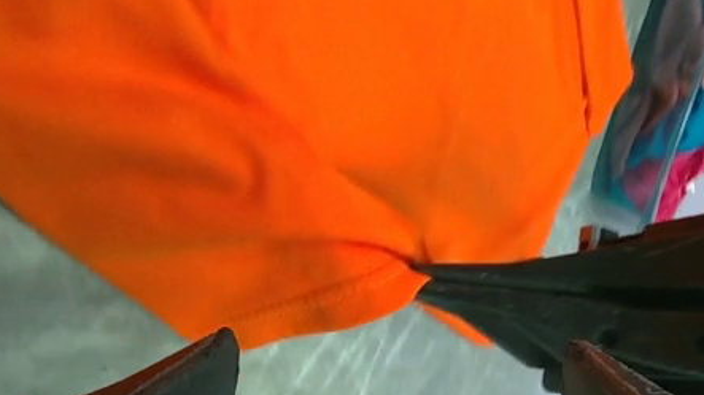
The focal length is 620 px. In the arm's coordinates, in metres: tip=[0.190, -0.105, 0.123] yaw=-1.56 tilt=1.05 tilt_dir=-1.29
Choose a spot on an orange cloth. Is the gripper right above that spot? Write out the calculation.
Orange cloth: pixel (256, 99)
Going straight down, the gripper lands at: (104, 221)
Gap right in the image ≈ 0.072 m
Gap up in the image ≈ 0.016 m
Image right, in the arm's axes = (cos(yaw), sin(yaw)) = (cos(-1.56), sin(-1.56)) = (0.011, -1.000)
Image up, in the arm's axes = (-sin(yaw), cos(yaw)) = (1.000, 0.011)
Move = gap right · image right + gap up · image up = 0.072 · (0.011, -1.000) + 0.016 · (1.000, 0.011) = (0.017, -0.072) m
New position = tip + move = (0.190, -0.105) + (0.017, -0.072) = (0.207, -0.177) m
Length of the move = √(0.017² + (-0.072)²) = 0.074 m
Lined up (within 0.02 m)? 0.074 ≥ 0.02, so no
